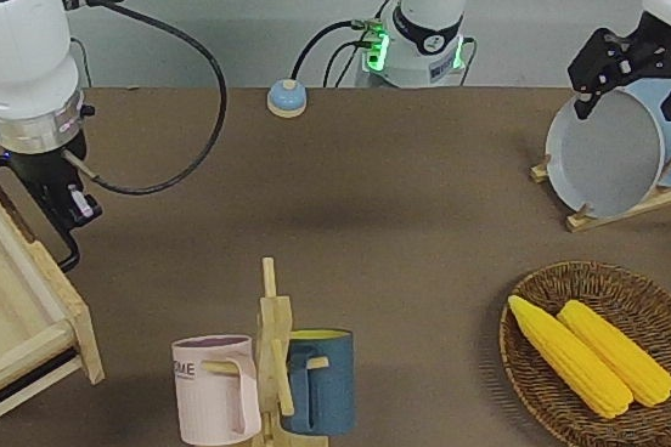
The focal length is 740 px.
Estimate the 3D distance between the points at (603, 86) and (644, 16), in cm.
7.4
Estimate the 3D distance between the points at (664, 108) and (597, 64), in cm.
13.5
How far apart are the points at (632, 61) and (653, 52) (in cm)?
1.8
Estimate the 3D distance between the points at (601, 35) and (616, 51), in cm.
2.1
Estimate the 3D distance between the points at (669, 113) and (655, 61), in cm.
10.5
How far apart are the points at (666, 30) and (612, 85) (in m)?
0.079
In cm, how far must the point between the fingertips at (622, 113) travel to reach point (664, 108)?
4.3
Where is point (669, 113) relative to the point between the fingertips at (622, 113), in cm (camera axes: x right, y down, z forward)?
4.4, 0.1, -0.7
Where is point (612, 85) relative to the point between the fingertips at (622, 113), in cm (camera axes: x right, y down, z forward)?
-3.9, -1.9, -5.3
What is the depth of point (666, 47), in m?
0.660
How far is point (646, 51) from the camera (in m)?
0.685
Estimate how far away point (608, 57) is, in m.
0.690
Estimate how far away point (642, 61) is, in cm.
69.6
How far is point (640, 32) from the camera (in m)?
0.682
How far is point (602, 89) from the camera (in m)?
0.725
